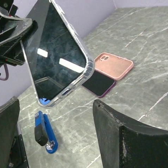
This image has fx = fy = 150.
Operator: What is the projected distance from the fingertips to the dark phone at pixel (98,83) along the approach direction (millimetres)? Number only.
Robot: 226
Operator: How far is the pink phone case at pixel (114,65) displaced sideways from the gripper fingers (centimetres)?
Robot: 17 to the right
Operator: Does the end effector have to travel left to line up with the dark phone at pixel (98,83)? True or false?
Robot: False.
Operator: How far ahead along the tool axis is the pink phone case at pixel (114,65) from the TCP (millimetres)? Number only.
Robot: 280
